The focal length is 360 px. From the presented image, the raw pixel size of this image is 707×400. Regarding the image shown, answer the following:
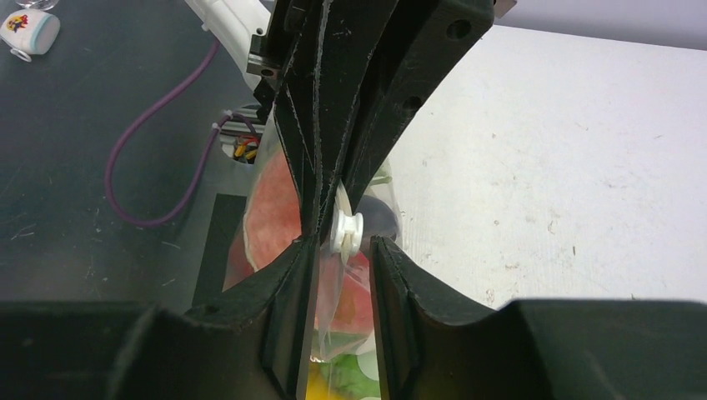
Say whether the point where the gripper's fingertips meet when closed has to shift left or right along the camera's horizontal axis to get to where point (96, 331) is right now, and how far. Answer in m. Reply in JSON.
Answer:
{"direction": "left", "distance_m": 0.019}

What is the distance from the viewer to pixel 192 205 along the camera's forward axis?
1.550 feet

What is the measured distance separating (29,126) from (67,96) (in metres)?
0.064

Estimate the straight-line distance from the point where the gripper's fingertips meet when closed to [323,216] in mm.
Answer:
16

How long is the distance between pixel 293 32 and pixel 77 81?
55.1 cm

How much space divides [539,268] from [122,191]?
1.831 ft

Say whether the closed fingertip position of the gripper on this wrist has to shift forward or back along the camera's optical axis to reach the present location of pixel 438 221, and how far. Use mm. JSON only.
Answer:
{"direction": "forward", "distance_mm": 339}

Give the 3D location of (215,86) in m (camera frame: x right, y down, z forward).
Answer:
(-0.204, -0.170, 0.542)

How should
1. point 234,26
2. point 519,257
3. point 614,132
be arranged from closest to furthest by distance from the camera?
1. point 234,26
2. point 519,257
3. point 614,132

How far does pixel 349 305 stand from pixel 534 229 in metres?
0.390

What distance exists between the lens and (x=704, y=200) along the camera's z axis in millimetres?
524

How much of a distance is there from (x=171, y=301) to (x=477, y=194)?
16.46 inches

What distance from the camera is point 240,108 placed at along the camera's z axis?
20.60 inches

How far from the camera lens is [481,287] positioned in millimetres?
459

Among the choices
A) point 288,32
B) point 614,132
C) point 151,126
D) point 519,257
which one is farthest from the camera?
point 614,132

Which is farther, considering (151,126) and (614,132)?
(614,132)

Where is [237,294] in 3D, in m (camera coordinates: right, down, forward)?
(-0.027, 0.022, 0.084)

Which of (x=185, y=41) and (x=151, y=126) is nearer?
(x=151, y=126)

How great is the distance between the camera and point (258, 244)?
0.221m

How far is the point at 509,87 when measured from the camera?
578mm

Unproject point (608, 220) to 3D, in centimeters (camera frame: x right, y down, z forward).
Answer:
(36.2, 3.0, 50.4)

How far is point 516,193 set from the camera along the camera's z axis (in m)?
0.510

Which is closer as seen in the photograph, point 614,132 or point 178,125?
point 178,125

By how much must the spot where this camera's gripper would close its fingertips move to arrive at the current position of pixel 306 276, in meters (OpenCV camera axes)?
(-0.011, 0.006, -0.034)

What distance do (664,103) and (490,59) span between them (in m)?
0.293

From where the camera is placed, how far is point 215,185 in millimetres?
484

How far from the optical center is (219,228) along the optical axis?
0.462 metres
